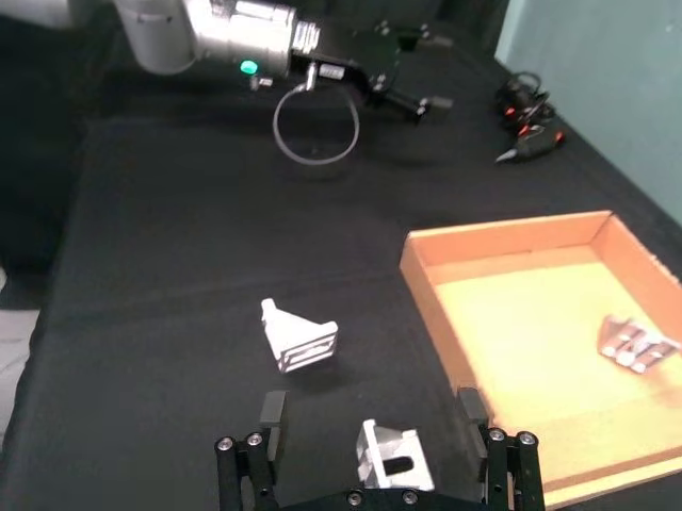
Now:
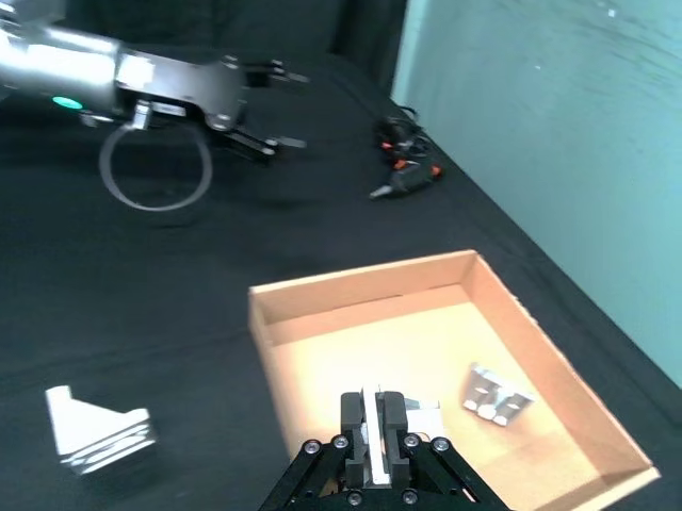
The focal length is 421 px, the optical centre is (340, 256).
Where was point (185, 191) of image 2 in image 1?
[329, 149]
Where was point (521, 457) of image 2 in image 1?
[660, 402]
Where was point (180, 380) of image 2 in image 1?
[347, 308]
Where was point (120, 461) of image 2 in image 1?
[311, 365]
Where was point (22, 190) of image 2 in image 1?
[195, 146]
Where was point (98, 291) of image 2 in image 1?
[269, 231]
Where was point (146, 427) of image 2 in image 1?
[333, 339]
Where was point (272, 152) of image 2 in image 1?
[423, 111]
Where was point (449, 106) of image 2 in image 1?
[555, 75]
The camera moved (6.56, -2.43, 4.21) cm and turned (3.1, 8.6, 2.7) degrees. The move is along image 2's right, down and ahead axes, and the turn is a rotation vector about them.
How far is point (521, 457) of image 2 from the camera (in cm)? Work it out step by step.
Same point in image 1: (660, 402)
Lens distortion: small
Corrected for the turn = (660, 402) rotated by (-3.1, -8.6, -2.7) degrees = (581, 400)
Shift in x = 581 − 521 = 60 px
Pixels from centre = 581 − 340 = 241 px
Depth = (focal length × move right − pixels from centre × move ahead) / shift = (421 × 6.56 − 241 × 4.21) / 60 = (2761.76 − 1014.61) / 60 = 1747.15 / 60 = 29.1 cm
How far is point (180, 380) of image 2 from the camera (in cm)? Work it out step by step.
Same point in image 1: (347, 308)
Lens distortion: small
Corrected for the turn = (347, 308) rotated by (-3.1, -8.6, -2.7) degrees = (286, 333)
Shift in x = 286 − 180 = 106 px
Pixels from centre = 286 − 340 = -54 px
Depth = (focal length × move right − pixels from centre × move ahead) / shift = (421 × 6.56 − (-54) × 4.21) / 106 = (2761.76 − (-227.34)) / 106 = 2989.1 / 106 = 28.2 cm
